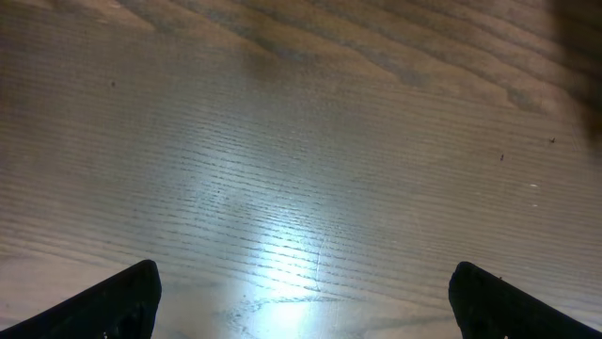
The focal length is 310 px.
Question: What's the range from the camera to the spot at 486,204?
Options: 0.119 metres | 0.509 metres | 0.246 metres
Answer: 0.246 metres

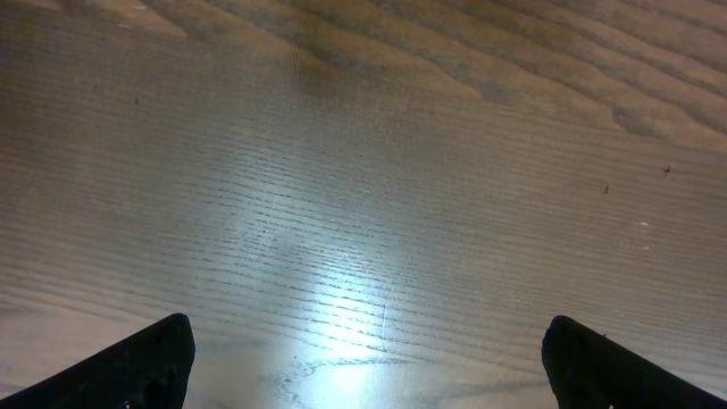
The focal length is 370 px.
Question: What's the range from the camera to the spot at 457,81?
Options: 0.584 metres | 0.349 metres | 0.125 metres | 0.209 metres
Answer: 0.209 metres

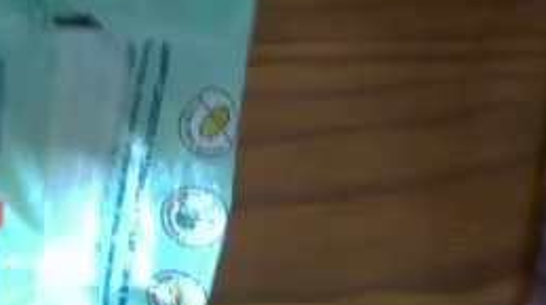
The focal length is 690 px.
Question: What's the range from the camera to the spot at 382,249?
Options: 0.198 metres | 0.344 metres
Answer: 0.198 metres

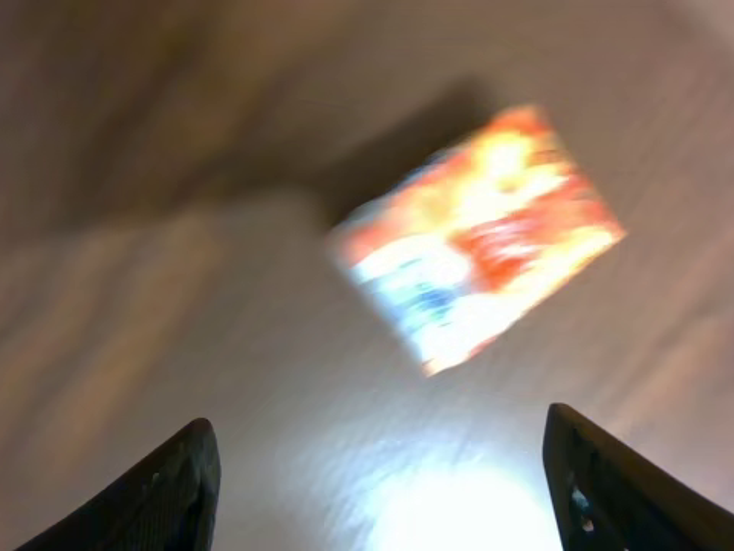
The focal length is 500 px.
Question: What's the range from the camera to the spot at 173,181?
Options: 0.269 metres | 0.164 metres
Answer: 0.164 metres

